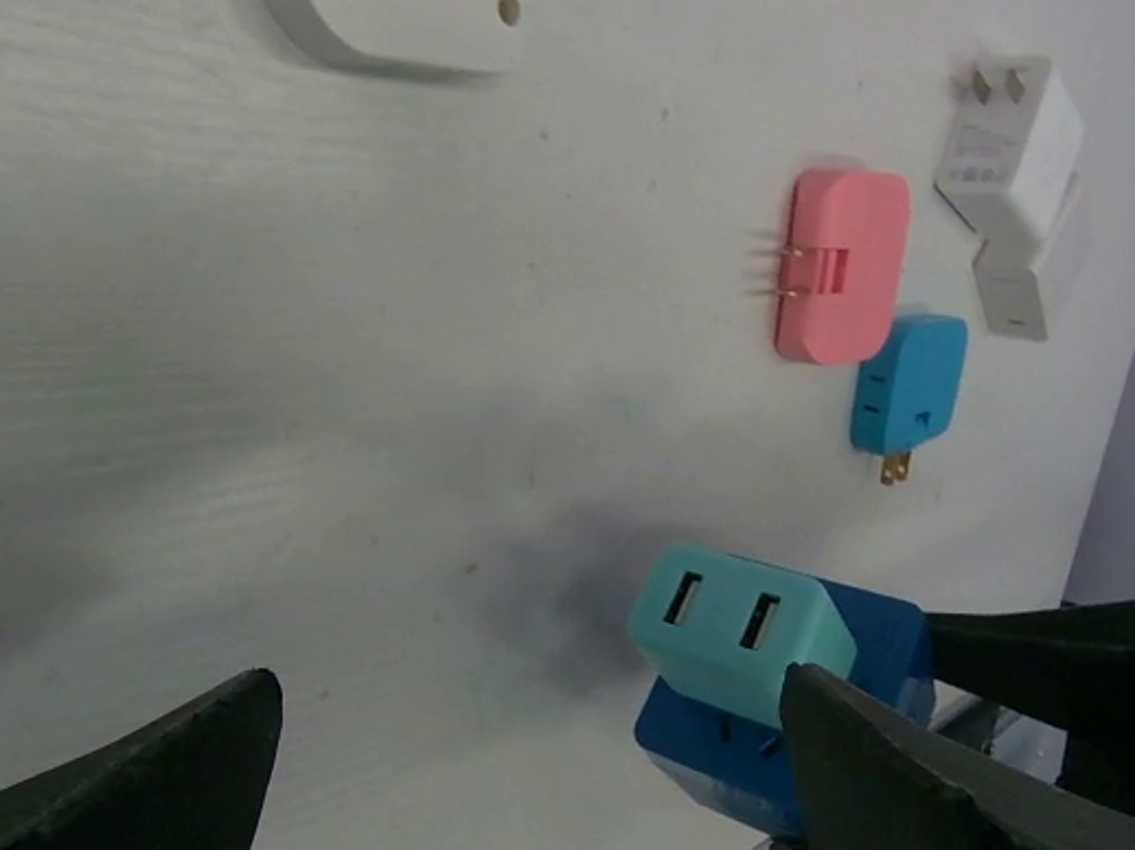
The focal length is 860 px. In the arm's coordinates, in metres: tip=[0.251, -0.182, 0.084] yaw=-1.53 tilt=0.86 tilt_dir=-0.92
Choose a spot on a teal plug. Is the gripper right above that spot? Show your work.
Teal plug: at (719, 623)
Spot straight below the gripper: (320, 548)
Offset right in the image ≈ 0.046 m
Offset up in the image ≈ -0.004 m
Image right, in the arm's axes = (cos(yaw), sin(yaw)) = (cos(-1.53), sin(-1.53)) = (0.041, -0.999)
Image up, in the arm's axes = (-sin(yaw), cos(yaw)) = (0.999, 0.041)
Move = offset right * image right + offset up * image up = 0.046 * (0.041, -0.999) + (-0.004) * (0.999, 0.041) = (-0.002, -0.046) m
Goal = tip + move = (0.251, -0.182) + (-0.002, -0.046) = (0.249, -0.228) m
Length of the move = sqrt((-0.002)^2 + (-0.046)^2) = 0.046 m
Lined up (within 0.02 m)? 0.046 >= 0.02, so no
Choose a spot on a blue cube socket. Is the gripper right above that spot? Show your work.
Blue cube socket: at (728, 761)
Spot straight below the gripper: (320, 548)
Offset right in the image ≈ 0.063 m
Offset up in the image ≈ -0.051 m
Image right, in the arm's axes = (cos(yaw), sin(yaw)) = (cos(-1.53), sin(-1.53)) = (0.041, -0.999)
Image up, in the arm's axes = (-sin(yaw), cos(yaw)) = (0.999, 0.041)
Move = offset right * image right + offset up * image up = 0.063 * (0.041, -0.999) + (-0.051) * (0.999, 0.041) = (-0.048, -0.065) m
Goal = tip + move = (0.251, -0.182) + (-0.048, -0.065) = (0.203, -0.247) m
Length of the move = sqrt((-0.048)^2 + (-0.065)^2) = 0.081 m
Lined up (within 0.02 m)? 0.081 >= 0.02, so no
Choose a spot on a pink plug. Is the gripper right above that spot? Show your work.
Pink plug: at (851, 220)
Spot straight below the gripper: (320, 548)
Offset right in the image ≈ 0.191 m
Offset up in the image ≈ 0.068 m
Image right, in the arm's axes = (cos(yaw), sin(yaw)) = (cos(-1.53), sin(-1.53)) = (0.041, -0.999)
Image up, in the arm's axes = (-sin(yaw), cos(yaw)) = (0.999, 0.041)
Move = offset right * image right + offset up * image up = 0.191 * (0.041, -0.999) + 0.068 * (0.999, 0.041) = (0.076, -0.188) m
Goal = tip + move = (0.251, -0.182) + (0.076, -0.188) = (0.327, -0.370) m
Length of the move = sqrt(0.076^2 + (-0.188)^2) = 0.203 m
Lined up (within 0.02 m)? 0.203 >= 0.02, so no
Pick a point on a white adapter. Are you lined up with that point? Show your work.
White adapter: at (1015, 143)
Spot straight below the gripper: (320, 548)
Offset right in the image ≈ 0.288 m
Offset up in the image ≈ 0.095 m
Image right, in the arm's axes = (cos(yaw), sin(yaw)) = (cos(-1.53), sin(-1.53)) = (0.041, -0.999)
Image up, in the arm's axes = (-sin(yaw), cos(yaw)) = (0.999, 0.041)
Move = offset right * image right + offset up * image up = 0.288 * (0.041, -0.999) + 0.095 * (0.999, 0.041) = (0.107, -0.284) m
Goal = tip + move = (0.251, -0.182) + (0.107, -0.284) = (0.358, -0.466) m
Length of the move = sqrt(0.107^2 + (-0.284)^2) = 0.303 m
Lined up (within 0.02 m)? 0.303 >= 0.02, so no
